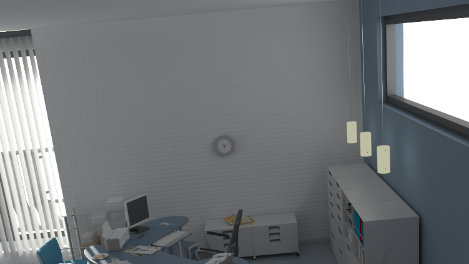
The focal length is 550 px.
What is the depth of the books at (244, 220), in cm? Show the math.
Edges: (229, 221), (255, 221)
Actual size ~ 34.9 cm
Size in pixels = 255 - 229 = 26 px
Depth = focal length * actual size / size in pixels = 550 * 34.9 / 26 = 738.3 cm
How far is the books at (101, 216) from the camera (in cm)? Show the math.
Edges: (91, 217), (110, 217)
Actual size ~ 26.4 cm
Size in pixels = 110 - 91 = 19 px
Depth = focal length * actual size / size in pixels = 550 * 26.4 / 19 = 764.2 cm
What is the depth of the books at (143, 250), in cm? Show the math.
Edges: (126, 251), (161, 248)
Actual size ~ 38.2 cm
Size in pixels = sqrt((161 - 126)**2 + (251 - 248)**2) = 35 px
Depth = focal length * actual size / size in pixels = 550 * 38.2 / 35 = 600.3 cm
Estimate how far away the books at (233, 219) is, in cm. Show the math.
Edges: (223, 219), (254, 220)
Actual size ~ 41.5 cm
Size in pixels = sqrt((254 - 223)**2 + (220 - 219)**2) = 31 px
Depth = focal length * actual size / size in pixels = 550 * 41.5 / 31 = 736.3 cm
